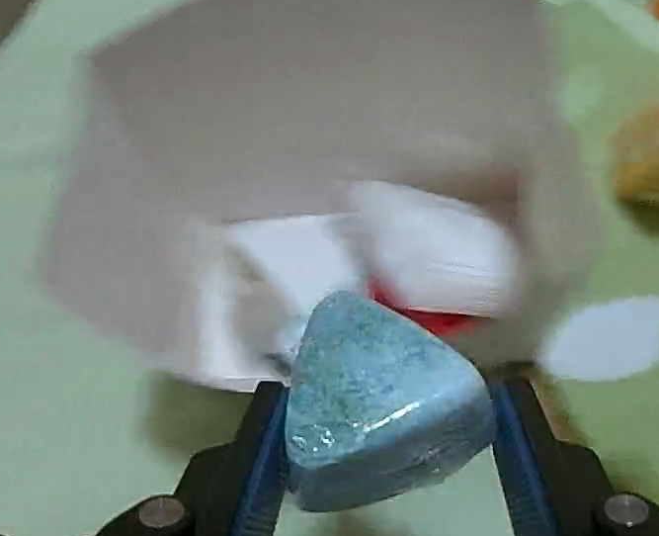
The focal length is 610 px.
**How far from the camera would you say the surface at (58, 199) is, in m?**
0.205

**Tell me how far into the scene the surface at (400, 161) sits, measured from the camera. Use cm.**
32.9

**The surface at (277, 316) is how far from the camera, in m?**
0.355

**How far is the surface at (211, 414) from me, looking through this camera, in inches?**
13.4

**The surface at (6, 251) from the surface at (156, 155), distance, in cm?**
18.6

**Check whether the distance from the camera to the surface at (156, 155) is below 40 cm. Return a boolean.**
True

